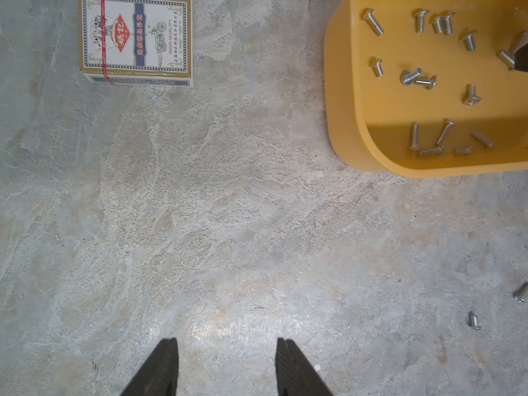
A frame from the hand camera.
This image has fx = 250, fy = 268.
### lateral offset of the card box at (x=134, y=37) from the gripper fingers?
left: 74 mm

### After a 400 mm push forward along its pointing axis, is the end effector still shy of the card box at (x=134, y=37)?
no

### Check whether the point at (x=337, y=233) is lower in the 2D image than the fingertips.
no

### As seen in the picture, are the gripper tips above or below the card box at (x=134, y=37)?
below

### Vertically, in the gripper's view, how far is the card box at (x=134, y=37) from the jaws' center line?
up: 111 mm

